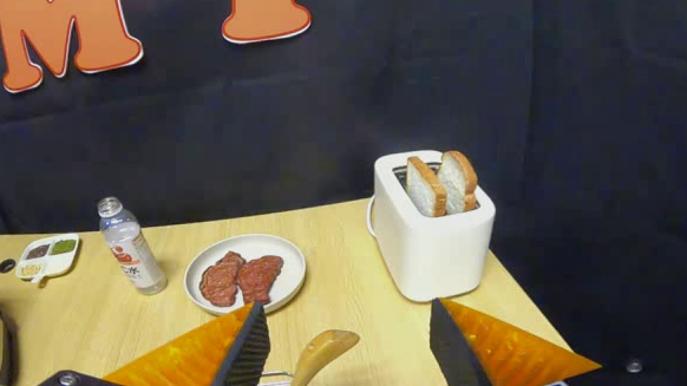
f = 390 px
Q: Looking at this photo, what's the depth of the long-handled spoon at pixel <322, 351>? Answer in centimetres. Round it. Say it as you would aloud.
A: Twenty-seven centimetres
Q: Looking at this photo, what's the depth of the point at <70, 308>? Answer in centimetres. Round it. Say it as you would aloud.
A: Fifty-two centimetres
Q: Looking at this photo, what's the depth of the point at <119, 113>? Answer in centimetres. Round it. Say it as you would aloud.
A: Sixty-five centimetres
